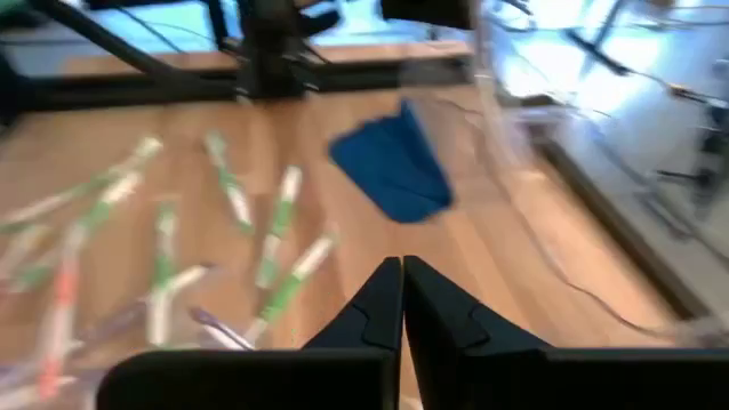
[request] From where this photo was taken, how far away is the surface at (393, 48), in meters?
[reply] About 0.719 m
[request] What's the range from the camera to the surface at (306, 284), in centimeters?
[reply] About 36.1 cm
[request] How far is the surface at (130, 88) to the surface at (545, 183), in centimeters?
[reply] About 61.7 cm
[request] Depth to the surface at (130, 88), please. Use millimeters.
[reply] About 566 mm
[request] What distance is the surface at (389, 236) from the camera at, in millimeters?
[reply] About 410 mm
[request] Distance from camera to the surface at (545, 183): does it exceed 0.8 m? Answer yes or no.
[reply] No
